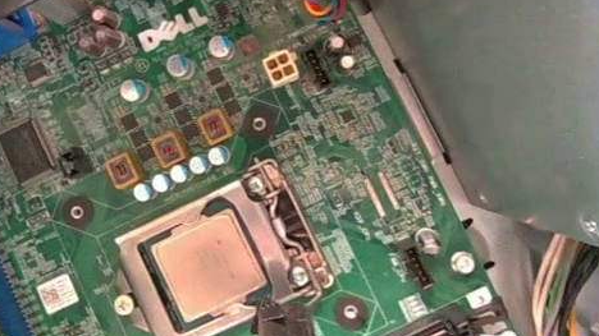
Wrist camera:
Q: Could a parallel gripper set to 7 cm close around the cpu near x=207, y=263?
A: yes
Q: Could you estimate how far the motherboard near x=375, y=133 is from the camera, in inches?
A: Maybe 7 in.
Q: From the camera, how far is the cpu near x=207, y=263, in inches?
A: Its depth is about 7 in.
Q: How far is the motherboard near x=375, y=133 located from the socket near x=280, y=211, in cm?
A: Best guess: 5 cm.
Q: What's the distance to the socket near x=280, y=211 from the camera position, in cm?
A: I'd say 18 cm.
